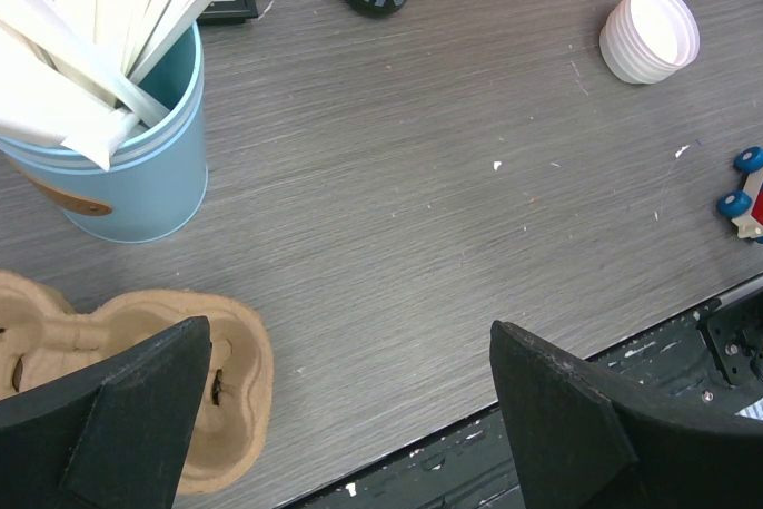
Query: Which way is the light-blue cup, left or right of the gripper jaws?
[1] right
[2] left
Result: [2]
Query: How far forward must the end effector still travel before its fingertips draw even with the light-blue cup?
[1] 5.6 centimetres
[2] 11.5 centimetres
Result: [2]
